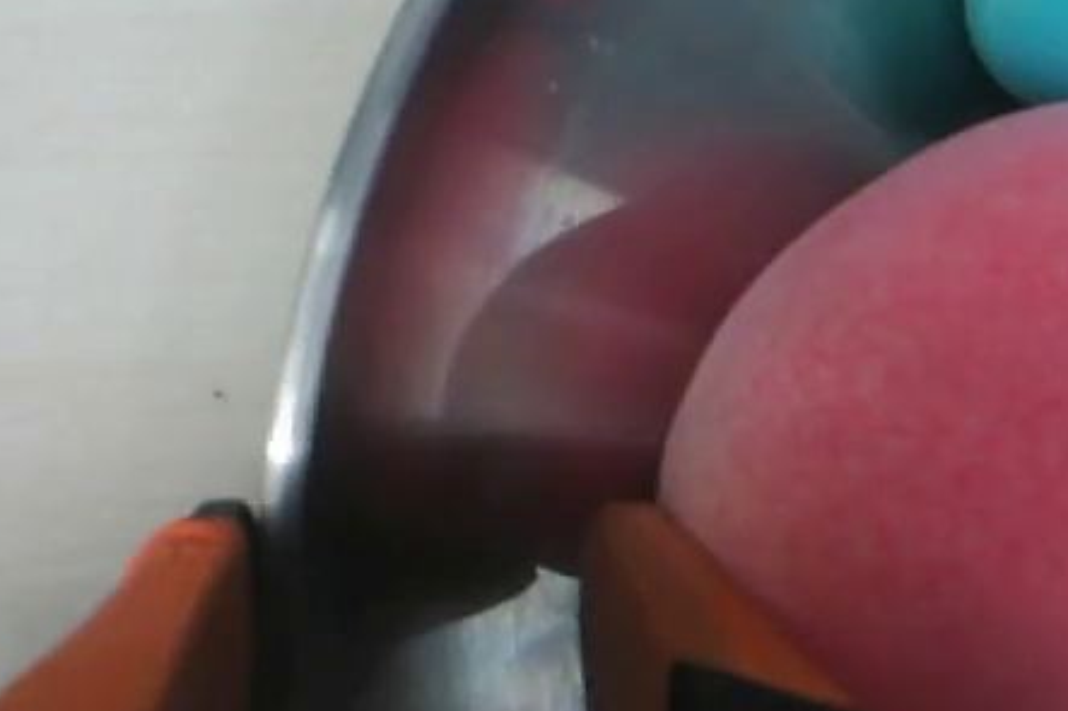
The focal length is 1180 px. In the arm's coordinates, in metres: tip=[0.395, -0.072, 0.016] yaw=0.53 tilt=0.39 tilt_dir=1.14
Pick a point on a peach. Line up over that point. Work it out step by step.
Peach: at (955, 471)
Spot straight below the gripper: (395, 538)
Gap right in the image ≈ 0.037 m
Gap up in the image ≈ 0.017 m
Image right, in the arm's axes = (cos(yaw), sin(yaw)) = (cos(0.53), sin(0.53)) = (0.863, 0.506)
Image up, in the arm's axes = (-sin(yaw), cos(yaw)) = (-0.506, 0.863)
Move = gap right × image right + gap up × image up = 0.037 × (0.863, 0.506) + 0.017 × (-0.506, 0.863) = (0.023, 0.033) m
Goal = tip + move = (0.395, -0.072) + (0.023, 0.033) = (0.418, -0.039) m
Length of the move = √(0.023² + 0.033²) = 0.040 m
Already lined up (within 0.02 m)? 0.040 ≥ 0.02, so no
